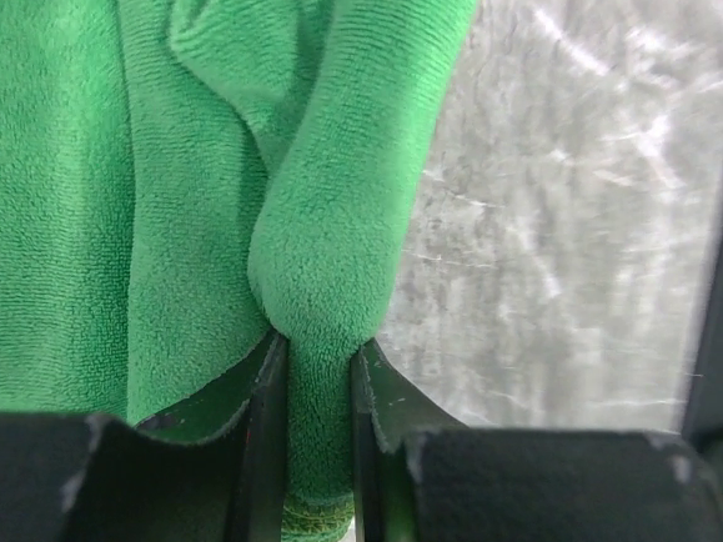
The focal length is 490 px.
Between the spot at pixel (663, 73) and the spot at pixel (71, 319), the one more in the foreground is the spot at pixel (71, 319).
The estimated depth of the spot at pixel (206, 366) from the camera is 0.138 metres.
Between the spot at pixel (174, 204) and the spot at pixel (691, 108), the one lying at greater depth is the spot at pixel (691, 108).
Of the spot at pixel (568, 126) and the spot at pixel (304, 385), the one in front from the camera's view is the spot at pixel (304, 385).
The spot at pixel (71, 319) lies at a distance from the spot at pixel (663, 73) of about 0.235 metres.
